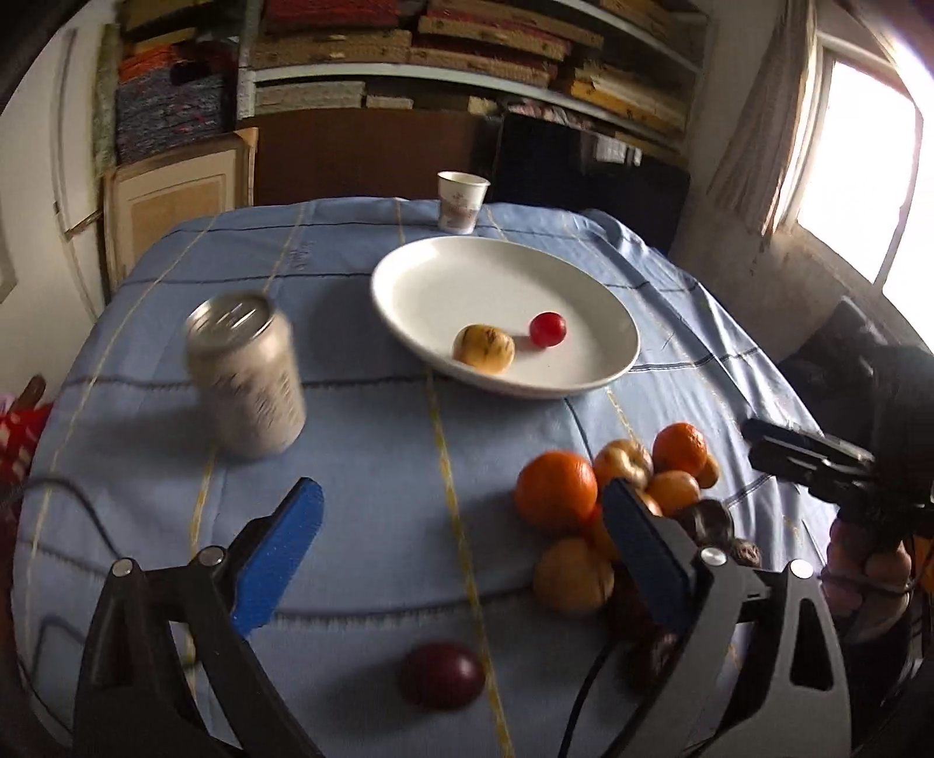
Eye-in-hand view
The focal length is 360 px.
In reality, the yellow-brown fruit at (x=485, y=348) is 4.3 centimeters wide.
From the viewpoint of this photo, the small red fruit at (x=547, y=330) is 30.2 centimeters away.
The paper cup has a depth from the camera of 45.9 centimeters.
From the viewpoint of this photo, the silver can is 15.6 centimeters away.
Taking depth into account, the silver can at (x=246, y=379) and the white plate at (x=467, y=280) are 27.9 centimeters apart.
